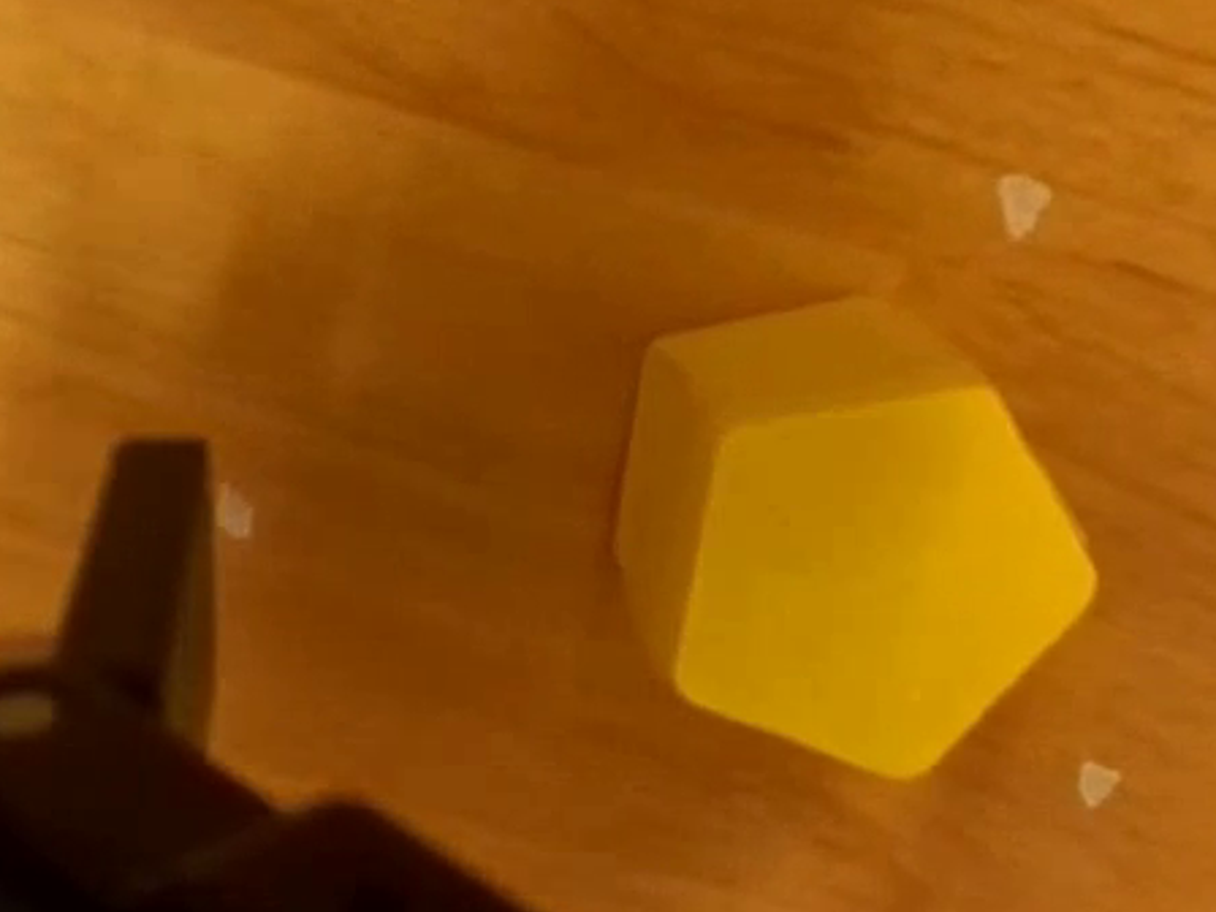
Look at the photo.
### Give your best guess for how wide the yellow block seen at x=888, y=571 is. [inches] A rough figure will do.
approx. 2 in

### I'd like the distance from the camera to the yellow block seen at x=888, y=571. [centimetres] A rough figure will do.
approx. 19 cm

